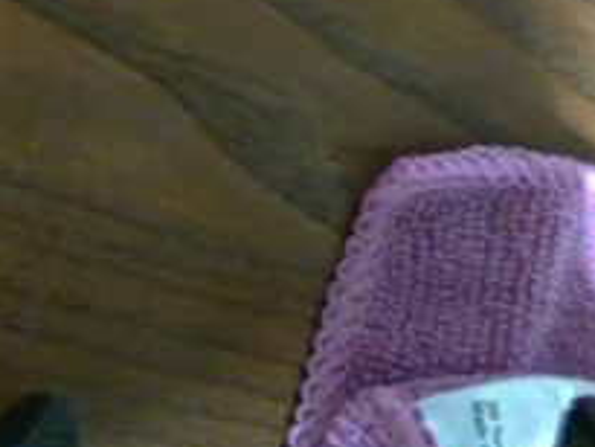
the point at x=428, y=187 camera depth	12 centimeters
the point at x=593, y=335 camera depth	14 centimeters
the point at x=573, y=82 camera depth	13 centimeters
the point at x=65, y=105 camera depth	10 centimeters
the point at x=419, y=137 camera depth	12 centimeters
